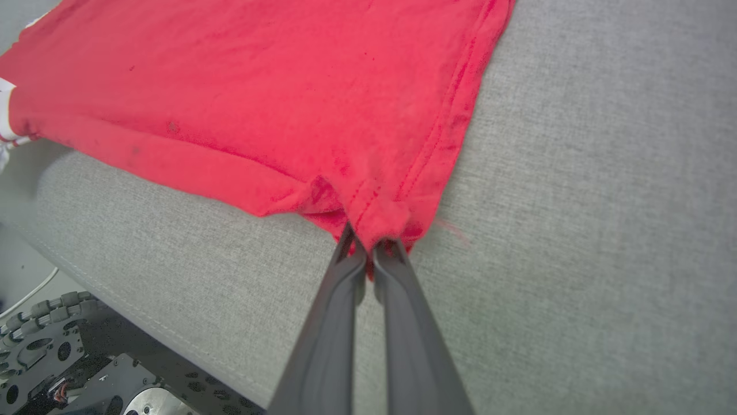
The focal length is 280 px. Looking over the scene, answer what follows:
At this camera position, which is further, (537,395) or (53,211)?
(53,211)

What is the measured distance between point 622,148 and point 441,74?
0.319 ft

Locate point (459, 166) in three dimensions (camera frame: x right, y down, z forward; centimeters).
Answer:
(4.7, -2.0, 14.3)

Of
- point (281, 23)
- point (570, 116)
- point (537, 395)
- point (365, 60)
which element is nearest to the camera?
point (537, 395)

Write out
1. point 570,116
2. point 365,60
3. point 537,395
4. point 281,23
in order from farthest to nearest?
point 281,23 > point 365,60 > point 570,116 > point 537,395

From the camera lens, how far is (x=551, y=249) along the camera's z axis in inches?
4.97

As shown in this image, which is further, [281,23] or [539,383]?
[281,23]

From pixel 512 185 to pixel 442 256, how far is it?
48 millimetres

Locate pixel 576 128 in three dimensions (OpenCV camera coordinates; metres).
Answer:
(0.105, -0.038, 0.138)

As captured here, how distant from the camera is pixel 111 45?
22.2cm

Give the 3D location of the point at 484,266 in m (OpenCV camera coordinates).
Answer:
(0.054, 0.028, 0.129)

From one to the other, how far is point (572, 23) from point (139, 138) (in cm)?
27.2

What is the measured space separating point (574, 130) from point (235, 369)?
0.22 m

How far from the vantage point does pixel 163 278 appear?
16.9 cm

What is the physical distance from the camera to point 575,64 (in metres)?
0.15

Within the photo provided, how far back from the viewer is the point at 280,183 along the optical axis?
0.489ft

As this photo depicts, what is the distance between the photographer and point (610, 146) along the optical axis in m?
0.13

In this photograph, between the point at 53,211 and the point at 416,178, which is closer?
the point at 416,178

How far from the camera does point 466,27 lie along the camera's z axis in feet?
0.53

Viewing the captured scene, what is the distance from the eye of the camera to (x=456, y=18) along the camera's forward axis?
16.5 cm

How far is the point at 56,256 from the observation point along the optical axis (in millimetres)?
195

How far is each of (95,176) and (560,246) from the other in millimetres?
295

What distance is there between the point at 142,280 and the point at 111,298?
0.096 ft
